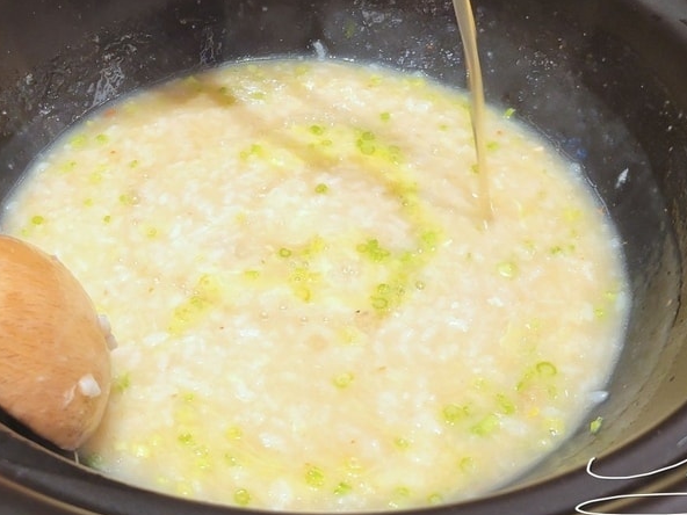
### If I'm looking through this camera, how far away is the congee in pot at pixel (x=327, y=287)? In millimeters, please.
530 millimeters

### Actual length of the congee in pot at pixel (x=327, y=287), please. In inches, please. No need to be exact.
11 inches

